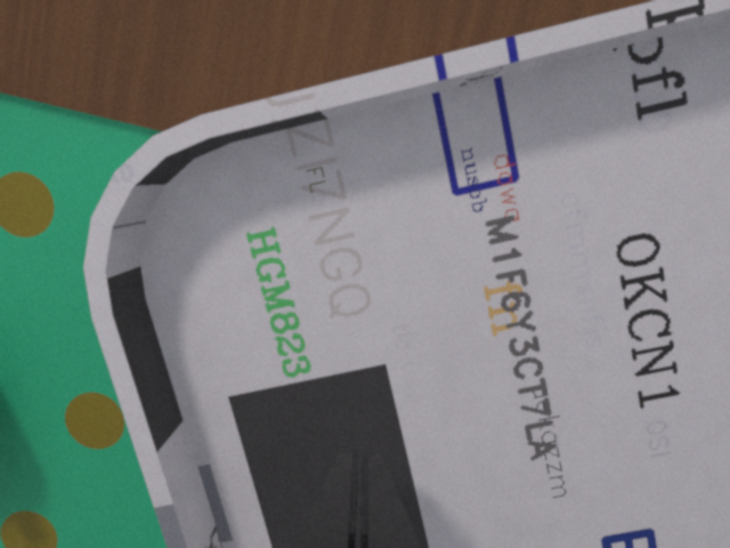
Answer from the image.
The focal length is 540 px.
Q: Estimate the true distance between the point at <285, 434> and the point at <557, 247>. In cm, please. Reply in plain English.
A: I'd say 8.5 cm.
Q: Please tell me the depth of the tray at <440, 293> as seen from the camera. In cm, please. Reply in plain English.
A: Its depth is about 13.5 cm.
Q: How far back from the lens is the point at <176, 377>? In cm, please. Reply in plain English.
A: Close to 14.2 cm.
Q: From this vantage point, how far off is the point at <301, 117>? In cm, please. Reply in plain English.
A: Roughly 11.5 cm from the viewpoint.
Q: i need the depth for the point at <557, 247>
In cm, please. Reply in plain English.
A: 13.2 cm, roughly.
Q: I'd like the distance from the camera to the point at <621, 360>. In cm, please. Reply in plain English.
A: 13.6 cm from the camera.
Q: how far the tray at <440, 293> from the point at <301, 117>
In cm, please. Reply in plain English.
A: approx 5.4 cm
